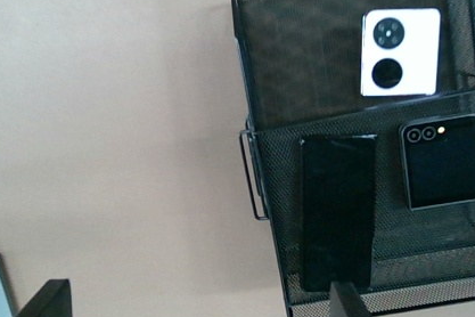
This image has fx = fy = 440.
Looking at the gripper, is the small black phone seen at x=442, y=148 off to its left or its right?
Easy: right.
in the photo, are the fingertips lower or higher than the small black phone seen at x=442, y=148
In the photo, the fingertips appear lower than the small black phone seen at x=442, y=148.
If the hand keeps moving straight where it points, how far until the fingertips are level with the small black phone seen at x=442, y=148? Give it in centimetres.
That'd be 23.6cm.
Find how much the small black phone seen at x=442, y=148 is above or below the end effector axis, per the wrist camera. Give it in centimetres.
1.8cm up relative to the gripper axis.
